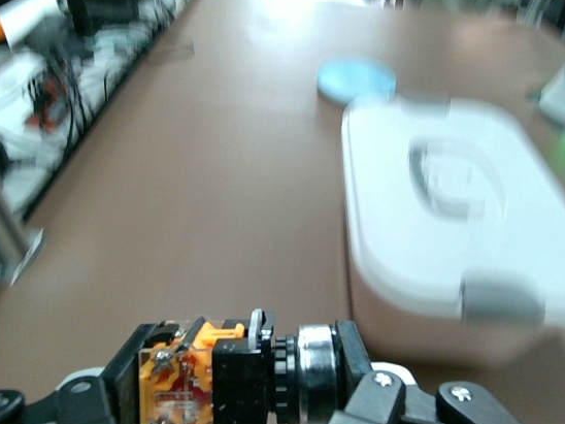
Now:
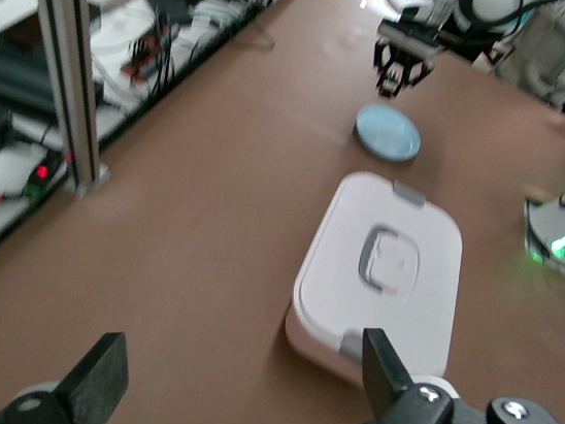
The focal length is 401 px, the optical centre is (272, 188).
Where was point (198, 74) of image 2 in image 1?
[120, 101]
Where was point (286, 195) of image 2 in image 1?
[278, 182]
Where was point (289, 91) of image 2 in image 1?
[230, 83]
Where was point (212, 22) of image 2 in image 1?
[117, 50]
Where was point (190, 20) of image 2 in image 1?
[91, 54]
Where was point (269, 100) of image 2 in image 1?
[212, 98]
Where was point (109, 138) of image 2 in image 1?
[35, 200]
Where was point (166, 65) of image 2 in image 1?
[78, 101]
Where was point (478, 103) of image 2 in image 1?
[424, 34]
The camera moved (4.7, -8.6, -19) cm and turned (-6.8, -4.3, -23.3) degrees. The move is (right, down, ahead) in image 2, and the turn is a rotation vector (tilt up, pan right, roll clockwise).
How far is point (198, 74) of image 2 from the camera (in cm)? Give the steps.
Match in image 1: (120, 101)
Lens distortion: small
Without the rotation = (120, 101) rotated by (6.8, 4.3, 23.3) degrees = (204, 4)
Shift in y = 4 - 74 = -70 px
Pixels from centre = 4 - 188 = -184 px
Depth = (focal length · move down - pixels from centre · move ahead) / shift = (401 · (-8.6) - (-184) · (-19)) / (-70) = (-3448.6 - 3496) / (-70) = -6944.6 / (-70) = 99.2 cm
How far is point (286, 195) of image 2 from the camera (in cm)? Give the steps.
Match in image 1: (278, 182)
Lens distortion: small
Without the rotation = (278, 182) rotated by (6.8, 4.3, 23.3) degrees = (319, 144)
Shift in y = 144 - 195 = -51 px
Pixels from centre = 144 - 188 = -44 px
Depth = (focal length · move down - pixels from centre · move ahead) / shift = (401 · (-8.6) - (-44) · (-19)) / (-51) = (-3448.6 - 836) / (-51) = -4284.6 / (-51) = 84.0 cm
